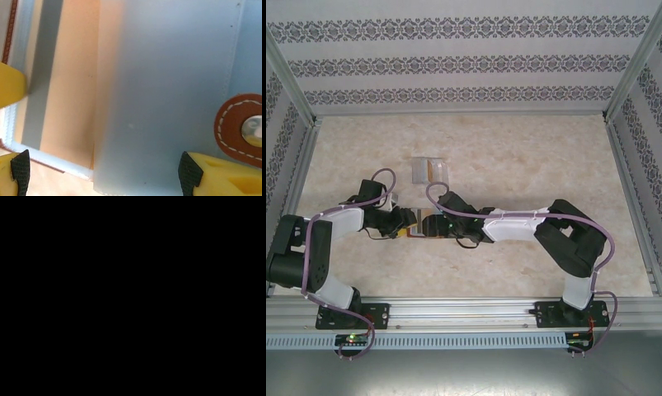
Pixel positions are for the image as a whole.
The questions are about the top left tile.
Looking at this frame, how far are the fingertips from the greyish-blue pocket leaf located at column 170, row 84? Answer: Close to 4 cm.
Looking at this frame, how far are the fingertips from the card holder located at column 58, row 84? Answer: Close to 5 cm.
